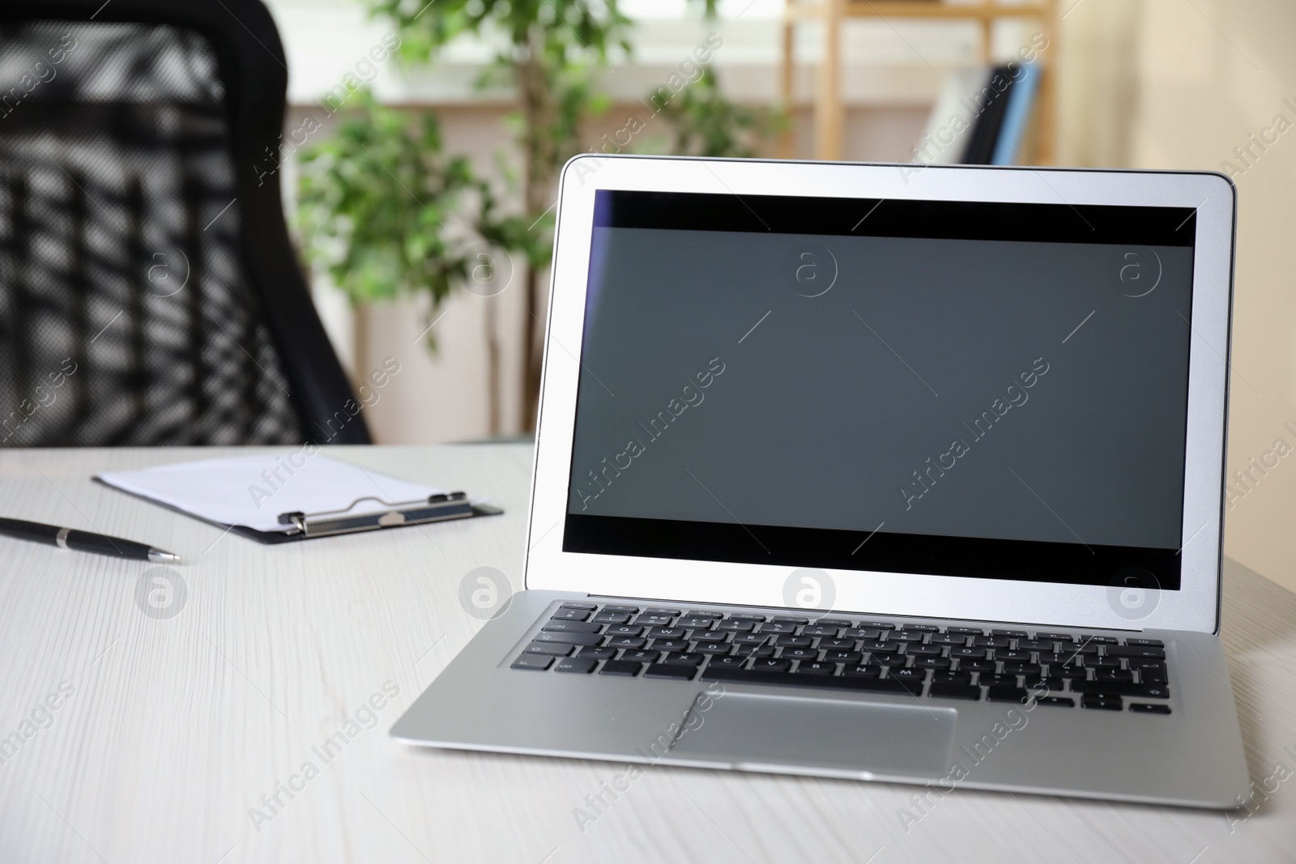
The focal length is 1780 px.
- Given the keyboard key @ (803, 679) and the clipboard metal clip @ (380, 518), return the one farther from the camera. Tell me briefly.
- The clipboard metal clip is deeper.
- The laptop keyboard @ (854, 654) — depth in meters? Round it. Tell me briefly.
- 0.78 metres or so.
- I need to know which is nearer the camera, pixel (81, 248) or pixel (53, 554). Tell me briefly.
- Pixel (53, 554), it seems.
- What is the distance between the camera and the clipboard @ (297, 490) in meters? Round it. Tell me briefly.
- Its depth is about 1.10 metres.
